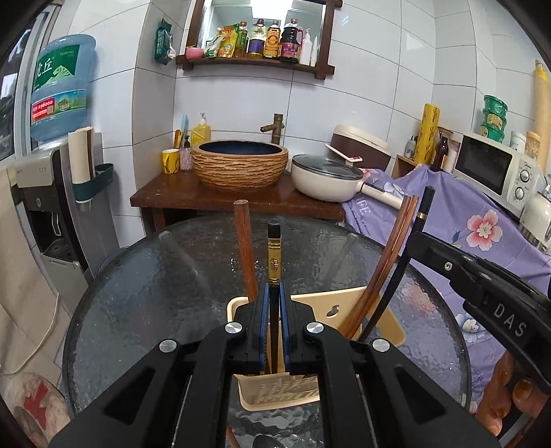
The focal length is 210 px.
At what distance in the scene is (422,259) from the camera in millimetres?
115

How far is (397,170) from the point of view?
112.0 cm

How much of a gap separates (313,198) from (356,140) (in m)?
0.35

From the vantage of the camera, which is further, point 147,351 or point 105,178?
point 105,178

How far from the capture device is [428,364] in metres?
0.24

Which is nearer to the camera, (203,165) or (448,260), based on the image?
(448,260)

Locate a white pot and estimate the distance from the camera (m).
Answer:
(326, 179), 0.696 m

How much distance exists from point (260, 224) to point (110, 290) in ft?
1.36

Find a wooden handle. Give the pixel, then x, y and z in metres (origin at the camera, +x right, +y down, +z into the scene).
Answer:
(245, 252), at (-0.017, 0.016, 0.118)

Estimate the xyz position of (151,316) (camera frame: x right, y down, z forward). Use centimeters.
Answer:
(-20.6, 15.1, 28.6)

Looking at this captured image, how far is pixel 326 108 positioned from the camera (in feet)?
3.19

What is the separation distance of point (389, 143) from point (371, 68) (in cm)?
45.4

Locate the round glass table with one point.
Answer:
[143, 293]

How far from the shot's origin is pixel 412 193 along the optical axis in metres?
0.82

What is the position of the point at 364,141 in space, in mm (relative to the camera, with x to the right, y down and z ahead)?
(394, -368, 838)

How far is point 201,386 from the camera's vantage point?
46 mm

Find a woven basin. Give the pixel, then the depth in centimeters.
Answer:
(239,164), 66.7 centimeters

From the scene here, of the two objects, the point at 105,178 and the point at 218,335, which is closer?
the point at 218,335

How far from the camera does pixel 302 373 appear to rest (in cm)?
6.4

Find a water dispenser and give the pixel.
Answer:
(42, 164)

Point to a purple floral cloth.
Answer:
(466, 220)

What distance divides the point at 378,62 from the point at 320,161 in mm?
766

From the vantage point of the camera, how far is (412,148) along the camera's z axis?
1014 mm
